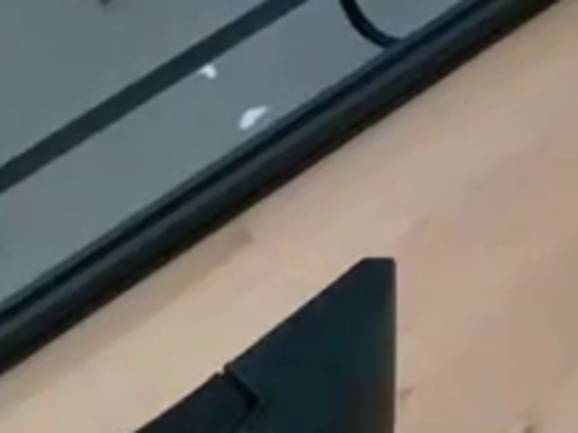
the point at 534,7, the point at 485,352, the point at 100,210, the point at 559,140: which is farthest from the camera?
the point at 100,210

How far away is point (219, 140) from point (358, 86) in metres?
1.267

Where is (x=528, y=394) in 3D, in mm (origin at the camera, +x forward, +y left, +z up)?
(344, -91, -67)

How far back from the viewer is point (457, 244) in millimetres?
392

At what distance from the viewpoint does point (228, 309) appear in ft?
1.355

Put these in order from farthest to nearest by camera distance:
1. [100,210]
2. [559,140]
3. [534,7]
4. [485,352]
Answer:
[100,210] > [534,7] > [559,140] > [485,352]

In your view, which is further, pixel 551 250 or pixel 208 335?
pixel 208 335

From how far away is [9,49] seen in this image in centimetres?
206.9

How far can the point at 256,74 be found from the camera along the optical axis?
1761 mm

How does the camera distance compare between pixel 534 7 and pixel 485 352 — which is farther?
pixel 534 7

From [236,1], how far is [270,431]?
6.259 feet

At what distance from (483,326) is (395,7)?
4.675 ft

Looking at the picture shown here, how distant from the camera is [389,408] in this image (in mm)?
99

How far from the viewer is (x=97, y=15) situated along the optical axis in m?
2.044

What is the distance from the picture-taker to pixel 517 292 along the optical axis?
36.9 cm

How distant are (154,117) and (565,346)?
4.939 feet

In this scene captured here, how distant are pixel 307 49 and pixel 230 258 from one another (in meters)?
1.373

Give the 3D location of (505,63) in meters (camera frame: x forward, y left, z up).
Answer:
(0.441, -0.107, 0.075)

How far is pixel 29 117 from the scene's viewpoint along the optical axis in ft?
6.279

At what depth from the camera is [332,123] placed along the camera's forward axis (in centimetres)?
43.7

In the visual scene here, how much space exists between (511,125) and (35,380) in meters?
0.239

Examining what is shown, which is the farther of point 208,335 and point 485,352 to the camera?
point 208,335

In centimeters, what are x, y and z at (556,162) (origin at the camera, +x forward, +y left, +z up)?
(39.8, -12.0, 2.4)
